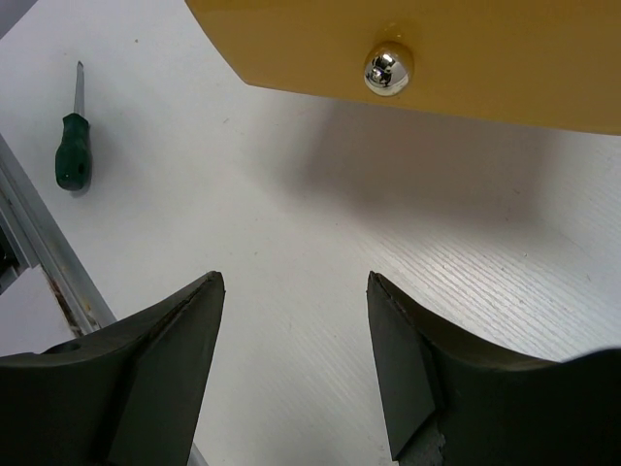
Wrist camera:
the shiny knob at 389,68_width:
2 centimetres
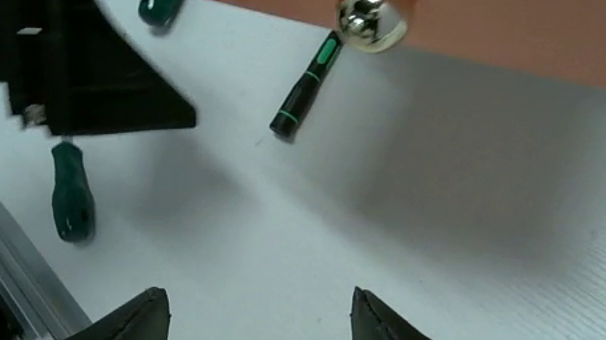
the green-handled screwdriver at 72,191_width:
3 centimetres
